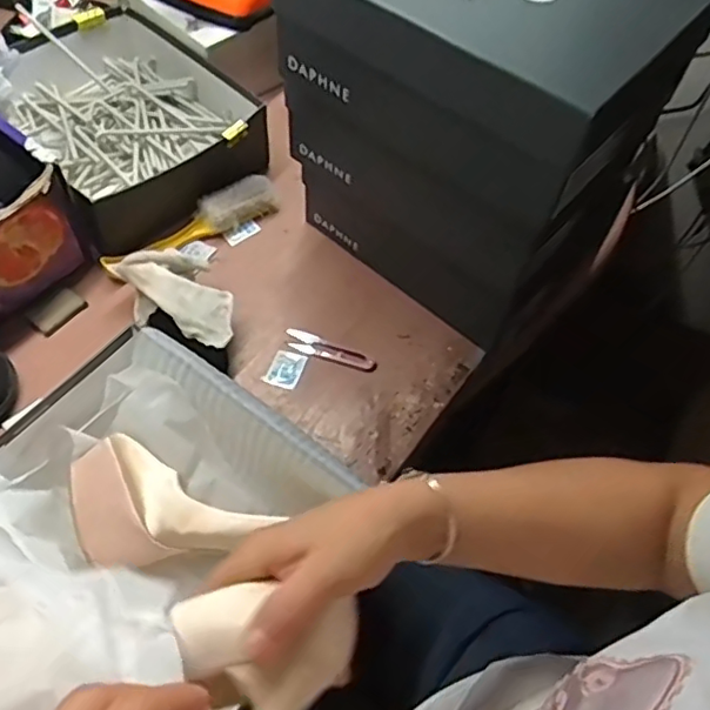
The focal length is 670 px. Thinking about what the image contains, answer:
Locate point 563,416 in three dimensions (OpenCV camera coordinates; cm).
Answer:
(42.5, 12.6, 135.9)

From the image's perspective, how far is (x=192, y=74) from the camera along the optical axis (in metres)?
0.89

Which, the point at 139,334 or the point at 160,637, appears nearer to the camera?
the point at 160,637

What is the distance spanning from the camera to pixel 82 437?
597 mm

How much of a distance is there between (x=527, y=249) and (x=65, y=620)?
0.44m

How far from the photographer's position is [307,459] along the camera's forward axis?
55.8 cm

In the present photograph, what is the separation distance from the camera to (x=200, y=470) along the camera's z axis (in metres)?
0.62

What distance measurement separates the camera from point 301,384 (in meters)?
0.72

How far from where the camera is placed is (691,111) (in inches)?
40.29

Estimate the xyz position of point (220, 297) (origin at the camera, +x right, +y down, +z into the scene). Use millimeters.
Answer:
(-145, -61, 718)

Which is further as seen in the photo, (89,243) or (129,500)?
(89,243)

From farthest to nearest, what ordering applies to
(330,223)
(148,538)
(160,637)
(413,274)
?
(330,223) > (413,274) > (148,538) > (160,637)

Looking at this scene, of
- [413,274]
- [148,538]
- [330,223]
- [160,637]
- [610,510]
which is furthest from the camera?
[330,223]

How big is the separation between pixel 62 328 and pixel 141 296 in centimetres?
10.3

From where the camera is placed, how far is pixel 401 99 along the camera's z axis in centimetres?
54.3

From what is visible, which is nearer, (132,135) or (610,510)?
(610,510)

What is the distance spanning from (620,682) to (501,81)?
0.37 metres

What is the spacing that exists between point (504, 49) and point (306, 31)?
0.570 ft

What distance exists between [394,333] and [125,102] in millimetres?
477

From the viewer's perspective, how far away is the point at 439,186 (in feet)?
1.95

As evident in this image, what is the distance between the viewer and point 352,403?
2.320 ft

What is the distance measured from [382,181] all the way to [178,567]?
398 mm

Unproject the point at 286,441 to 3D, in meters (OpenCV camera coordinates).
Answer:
(-0.058, 0.073, 0.562)
